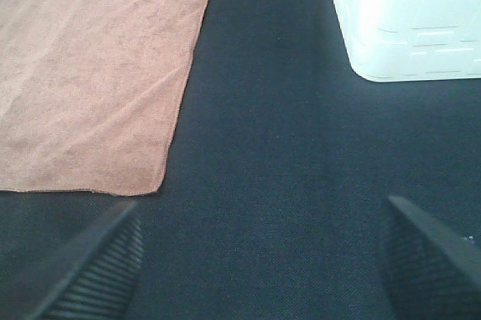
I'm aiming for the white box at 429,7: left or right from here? right
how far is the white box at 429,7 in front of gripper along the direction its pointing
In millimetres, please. About 304 mm.
